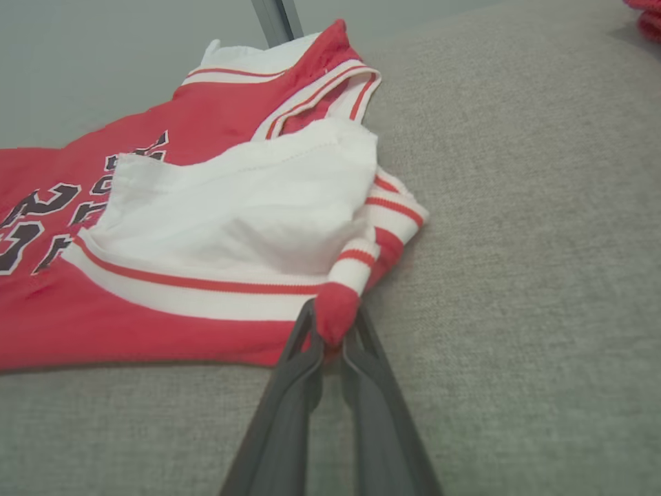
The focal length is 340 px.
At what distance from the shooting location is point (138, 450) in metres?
0.104

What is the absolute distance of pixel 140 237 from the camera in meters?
0.148

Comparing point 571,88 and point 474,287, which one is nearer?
point 474,287

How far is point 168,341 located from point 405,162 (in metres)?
0.123

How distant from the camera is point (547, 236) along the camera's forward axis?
113 millimetres

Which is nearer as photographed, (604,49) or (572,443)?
(572,443)

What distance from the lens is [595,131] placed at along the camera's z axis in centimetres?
14.0

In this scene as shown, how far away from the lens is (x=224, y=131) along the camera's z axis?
0.727 ft

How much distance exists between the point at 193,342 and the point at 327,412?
2.07 inches

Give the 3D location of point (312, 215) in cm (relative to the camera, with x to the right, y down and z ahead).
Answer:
(-0.6, -1.0, 11.0)

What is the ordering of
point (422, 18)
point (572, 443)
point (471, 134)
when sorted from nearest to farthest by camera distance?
point (572, 443), point (471, 134), point (422, 18)

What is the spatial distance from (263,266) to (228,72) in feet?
0.733

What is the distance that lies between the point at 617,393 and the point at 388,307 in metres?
0.062

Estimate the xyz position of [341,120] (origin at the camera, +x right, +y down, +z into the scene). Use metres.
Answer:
(0.005, -0.061, 0.169)

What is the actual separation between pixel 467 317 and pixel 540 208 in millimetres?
51

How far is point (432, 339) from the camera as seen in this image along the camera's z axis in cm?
10.1

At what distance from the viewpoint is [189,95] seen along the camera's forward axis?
0.274 m

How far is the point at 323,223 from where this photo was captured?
107mm

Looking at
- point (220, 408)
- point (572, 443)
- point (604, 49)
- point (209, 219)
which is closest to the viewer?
point (572, 443)

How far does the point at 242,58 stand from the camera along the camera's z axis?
29.5 centimetres

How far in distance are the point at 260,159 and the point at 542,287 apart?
0.131 m

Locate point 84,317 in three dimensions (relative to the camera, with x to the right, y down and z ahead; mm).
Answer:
(-102, 28, 134)

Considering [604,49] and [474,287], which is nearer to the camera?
[474,287]
